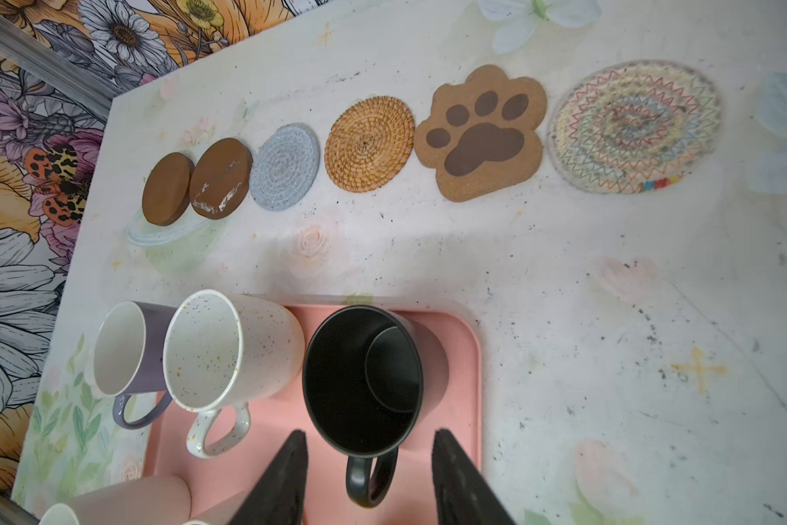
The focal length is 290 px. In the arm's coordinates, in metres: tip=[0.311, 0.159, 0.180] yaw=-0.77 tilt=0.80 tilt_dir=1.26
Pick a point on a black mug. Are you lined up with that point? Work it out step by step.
Black mug: at (362, 377)
Where the gripper would land, going straight down: (423, 405)
Gap right in the image ≈ -0.073 m
Gap up in the image ≈ 0.007 m
Image right, in the arm's axes = (cos(yaw), sin(yaw)) = (cos(-0.77), sin(-0.77)) = (0.718, -0.696)
Image up, in the arm's axes = (-sin(yaw), cos(yaw)) = (0.696, 0.718)
Move = gap right × image right + gap up × image up = -0.073 × (0.718, -0.696) + 0.007 × (0.696, 0.718) = (-0.048, 0.056) m
New position = tip + move = (0.311, 0.159) + (-0.048, 0.056) = (0.263, 0.215) m
Length of the move = √((-0.048)² + 0.056²) = 0.074 m
Lined up (within 0.02 m)? 0.074 ≥ 0.02, so no
